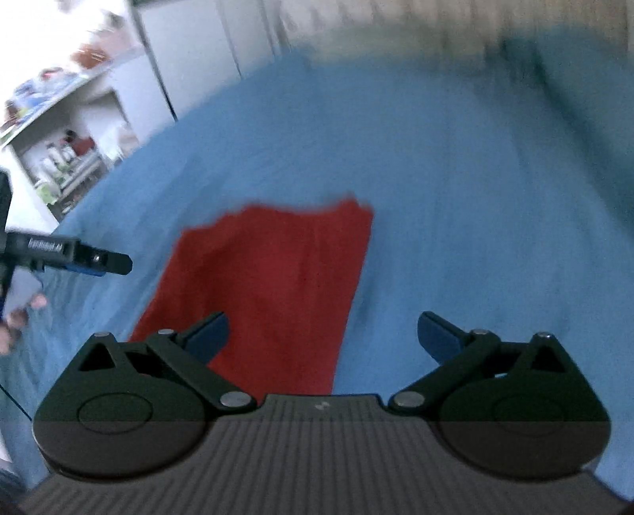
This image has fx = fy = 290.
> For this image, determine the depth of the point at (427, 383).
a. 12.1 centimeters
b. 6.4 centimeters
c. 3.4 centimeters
b.
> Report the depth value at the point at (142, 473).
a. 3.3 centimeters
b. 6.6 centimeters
a.
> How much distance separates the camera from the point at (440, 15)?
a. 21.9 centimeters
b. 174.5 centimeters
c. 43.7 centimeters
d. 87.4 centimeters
d.
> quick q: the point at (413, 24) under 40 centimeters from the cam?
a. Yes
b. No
b.
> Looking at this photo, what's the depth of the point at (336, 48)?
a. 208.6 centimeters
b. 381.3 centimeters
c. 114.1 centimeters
c.
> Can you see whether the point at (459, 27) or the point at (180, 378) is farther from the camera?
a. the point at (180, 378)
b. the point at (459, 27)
b.
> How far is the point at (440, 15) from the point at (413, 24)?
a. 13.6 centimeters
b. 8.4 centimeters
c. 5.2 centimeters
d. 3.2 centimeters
a.
